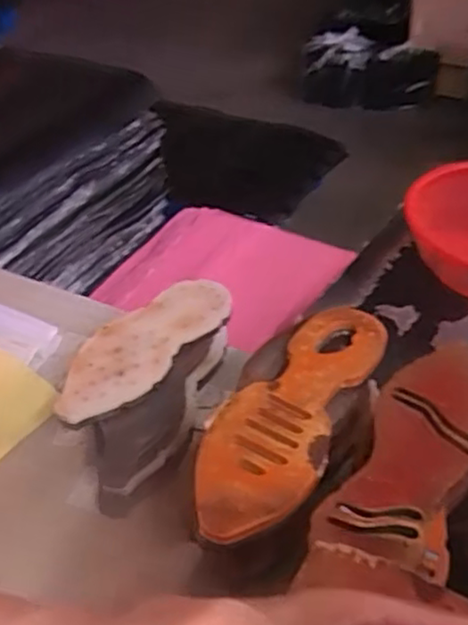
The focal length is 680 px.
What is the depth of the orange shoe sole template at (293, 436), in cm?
62.0
